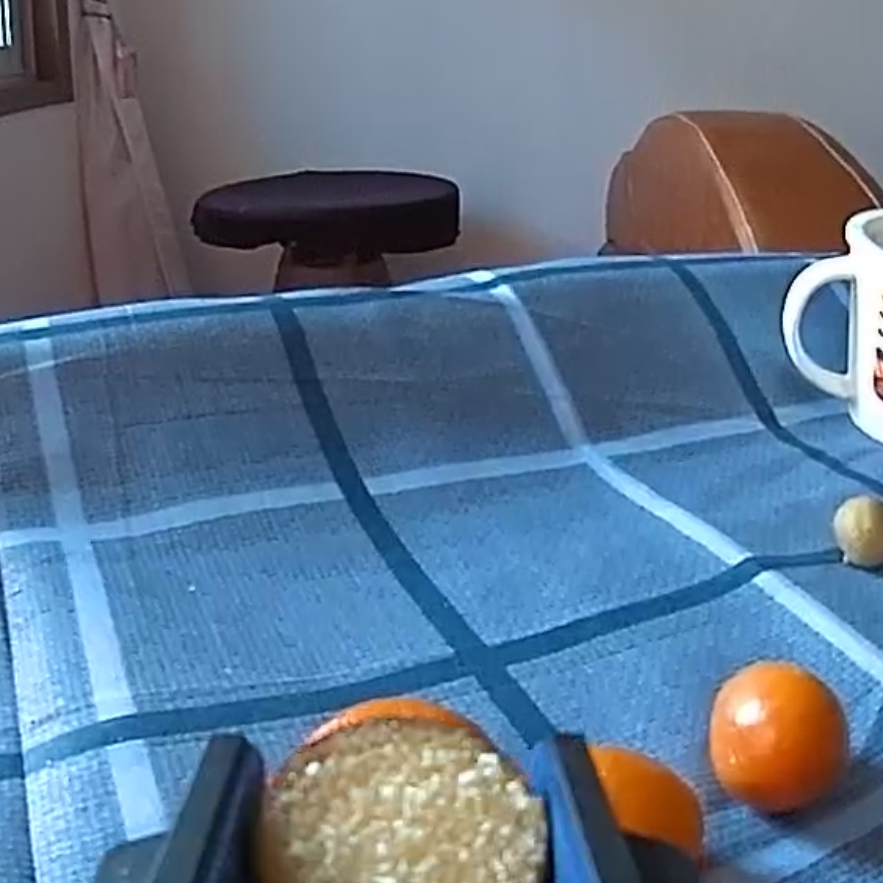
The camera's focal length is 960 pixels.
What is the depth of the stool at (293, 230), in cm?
209.4
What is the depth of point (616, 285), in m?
0.443
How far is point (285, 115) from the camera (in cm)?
236.0
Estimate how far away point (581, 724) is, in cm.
25.2
